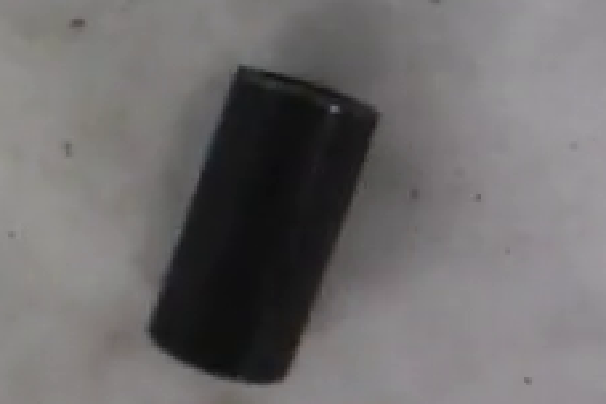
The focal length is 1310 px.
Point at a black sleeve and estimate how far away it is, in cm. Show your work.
Pixel: (267, 224)
Opposite edges: (213, 372), (311, 82)
Size in pixels = √((311 − 213)² + (372 − 82)²) = 306 px
True size ≈ 3.4 cm
Distance from the camera = focal length × true size / size in pixels = 1310 × 3.4 / 306 = 14.6 cm
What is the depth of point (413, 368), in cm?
15.4
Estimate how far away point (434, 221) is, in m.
0.153
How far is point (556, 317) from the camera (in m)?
0.150
